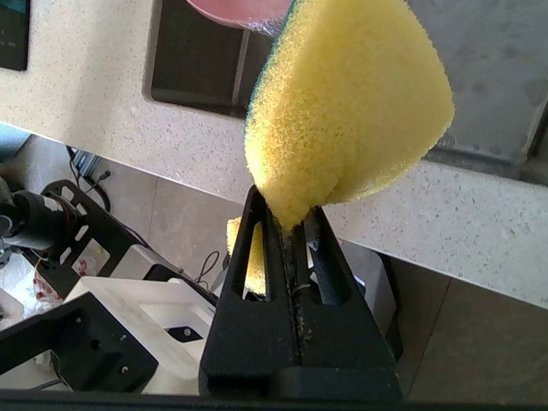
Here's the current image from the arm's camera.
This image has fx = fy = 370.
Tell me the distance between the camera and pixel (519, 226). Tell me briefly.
13.2 in, roughly.
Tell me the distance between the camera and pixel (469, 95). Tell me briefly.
20.5 in, roughly.
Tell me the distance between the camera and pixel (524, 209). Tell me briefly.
13.1 in, roughly.
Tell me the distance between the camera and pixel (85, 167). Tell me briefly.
72.0 in, roughly.
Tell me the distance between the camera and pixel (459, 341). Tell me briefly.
48.1 in, roughly.
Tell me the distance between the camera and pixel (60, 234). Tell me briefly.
22.6 in, roughly.
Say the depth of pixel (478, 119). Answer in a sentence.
I'd estimate 20.5 in.
